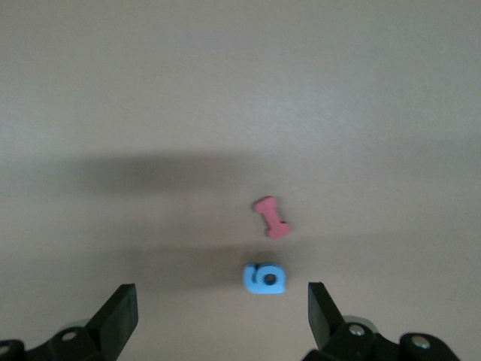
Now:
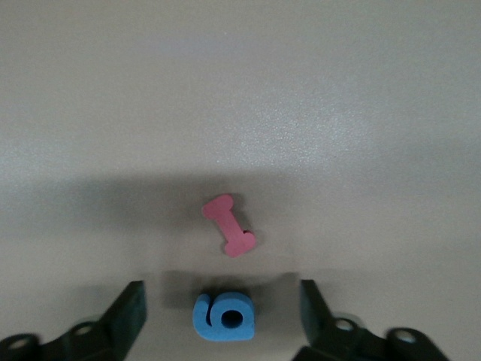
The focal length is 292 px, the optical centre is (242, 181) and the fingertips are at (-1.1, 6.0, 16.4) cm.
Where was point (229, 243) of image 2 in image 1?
[271, 230]
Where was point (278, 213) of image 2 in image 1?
[307, 205]
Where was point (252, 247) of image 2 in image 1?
[287, 232]
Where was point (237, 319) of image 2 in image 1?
[274, 279]
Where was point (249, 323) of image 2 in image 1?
[281, 282]
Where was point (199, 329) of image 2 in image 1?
[247, 285]
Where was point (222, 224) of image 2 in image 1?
[267, 217]
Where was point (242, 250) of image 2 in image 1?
[280, 234]
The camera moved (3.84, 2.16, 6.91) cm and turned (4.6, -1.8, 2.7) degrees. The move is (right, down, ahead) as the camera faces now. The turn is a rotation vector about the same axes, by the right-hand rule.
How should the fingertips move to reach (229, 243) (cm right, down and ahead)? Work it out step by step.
Same point in image 1: (271, 230)
Lens distortion: small
With the camera's turn undone = (271, 230) rotated by (-4.6, 1.8, -2.7) degrees = (284, 253)
Parallax in x = 284 - 229 = 55 px
Pixels from centre = 284 - 242 = 42 px
Depth = (focal length * move right - pixels from centre * move ahead) / parallax = (292 * 3.84 - 42 * 6.91) / 55 = (1121.28 - 290.22) / 55 = 831.06 / 55 = 15.1 cm
Right of the camera = (x - centre x) * depth / focal length = (229 - 242) * 15.1 / 292 = -0.7 cm
Down from the camera = (y - centre y) * depth / focal length = (243 - 181) * 15.1 / 292 = 3.2 cm
Offset = (right, down, depth) - fingertips = (-0.7, 3.2, 15.1) - (-1.1, 6.0, 16.4) = (0.4, -2.8, -1.3) cm
Between the fingers? no
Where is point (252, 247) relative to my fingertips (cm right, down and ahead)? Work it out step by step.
Same point in image 1: (287, 232)
Lens distortion: small
With the camera's turn undone = (287, 232) rotated by (-4.6, 1.8, -2.7) degrees = (300, 254)
Parallax in x = 300 - 252 = 48 px
Pixels from centre = 300 - 242 = 58 px
Depth = (focal length * move right - pixels from centre * move ahead) / parallax = (292 * 3.84 - 58 * 6.91) / 48 = (1121.28 - 400.78) / 48 = 720.5 / 48 = 15.0 cm
Right of the camera = (x - centre x) * depth / focal length = (252 - 242) * 15.0 / 292 = 0.5 cm
Down from the camera = (y - centre y) * depth / focal length = (247 - 181) * 15.0 / 292 = 3.4 cm
Offset = (right, down, depth) - fingertips = (0.5, 3.4, 15.0) - (-1.1, 6.0, 16.4) = (1.6, -2.6, -1.4) cm
Between the fingers? no
